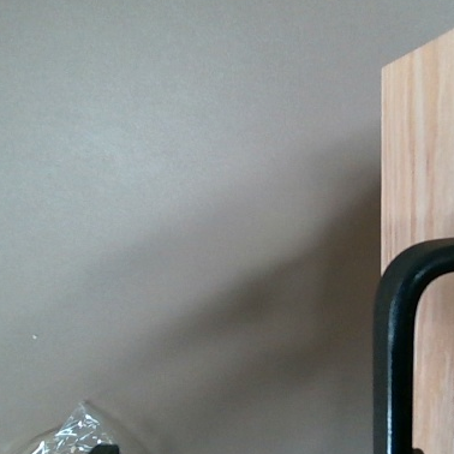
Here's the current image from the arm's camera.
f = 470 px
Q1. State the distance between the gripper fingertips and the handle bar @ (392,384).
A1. 6cm

